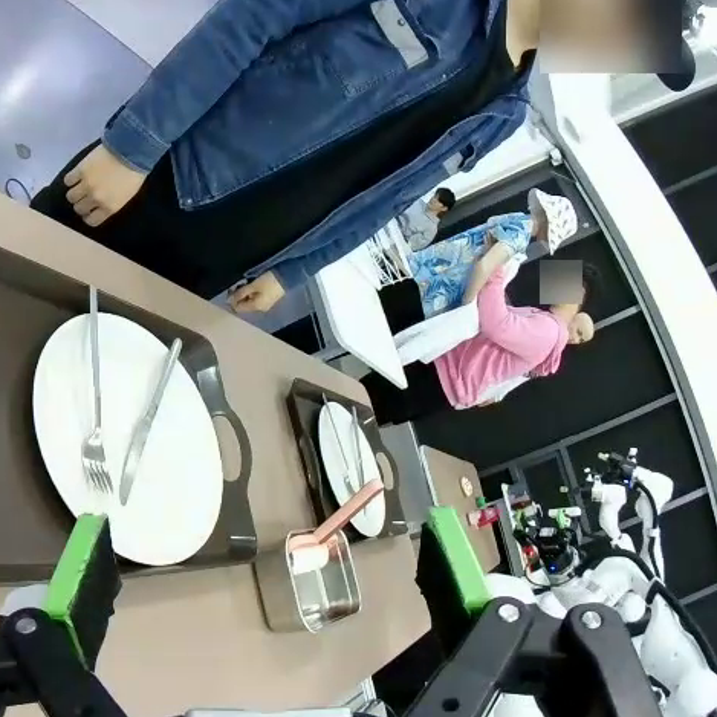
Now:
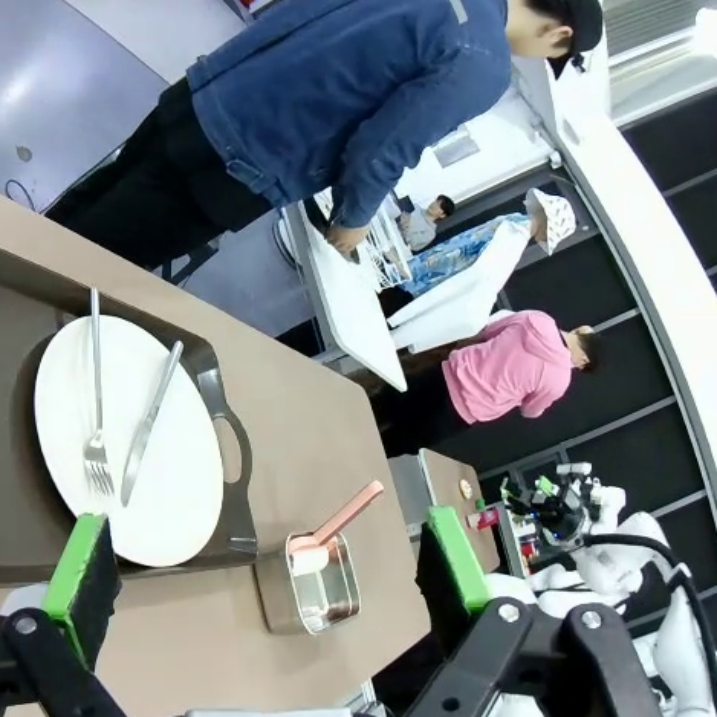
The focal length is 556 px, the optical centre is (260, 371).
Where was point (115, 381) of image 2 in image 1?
[114, 379]
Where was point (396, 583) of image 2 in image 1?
[396, 581]
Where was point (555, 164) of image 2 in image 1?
[556, 161]
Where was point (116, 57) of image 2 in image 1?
[116, 55]
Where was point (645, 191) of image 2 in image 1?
[646, 188]
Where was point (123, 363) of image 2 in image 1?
[121, 360]
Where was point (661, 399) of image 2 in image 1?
[661, 397]
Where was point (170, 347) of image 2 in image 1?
[169, 345]
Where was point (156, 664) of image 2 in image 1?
[156, 663]
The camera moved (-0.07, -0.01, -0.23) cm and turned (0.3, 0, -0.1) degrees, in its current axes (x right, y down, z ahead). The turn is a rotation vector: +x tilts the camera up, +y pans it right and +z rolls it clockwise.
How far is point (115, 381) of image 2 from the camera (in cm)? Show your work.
Same point in image 1: (114, 379)
Lens distortion: small
Corrected for the turn = (114, 379) rotated by (-0.3, 0, 0.1) degrees = (114, 382)
Disparity in x = 114 - 115 = -1 px, too small to triangulate
Depth by eye ~ 54.0 cm
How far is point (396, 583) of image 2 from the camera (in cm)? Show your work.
Same point in image 1: (396, 581)
Lens distortion: too large to triangulate
Depth by eye ~ 102.0 cm
